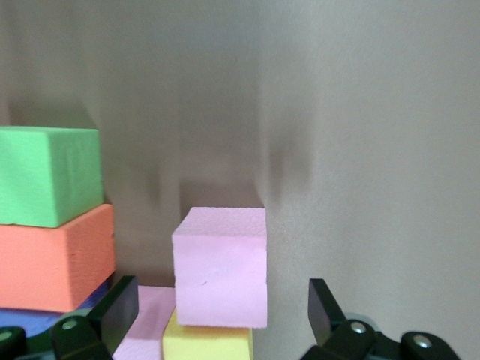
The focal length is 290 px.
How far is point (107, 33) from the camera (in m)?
0.210
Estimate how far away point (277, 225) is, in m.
0.233
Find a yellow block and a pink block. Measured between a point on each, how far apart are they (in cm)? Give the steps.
Yellow block: at (185, 343), depth ≈ 17.4 cm
Pink block: at (219, 241), depth ≈ 15.9 cm
Offset across the image ≈ 6.8 cm
Depth offset = 17.4 - 15.9 = 1.5 cm
Distance = sqrt(offset across the image^2 + depth offset^2) = sqrt(6.8^2 + 1.5^2) = 7.0 cm
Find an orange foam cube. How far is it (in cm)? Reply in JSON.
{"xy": [52, 268], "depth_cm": 18.6}
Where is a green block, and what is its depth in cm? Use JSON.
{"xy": [50, 172], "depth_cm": 17.4}
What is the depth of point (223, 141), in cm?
22.1
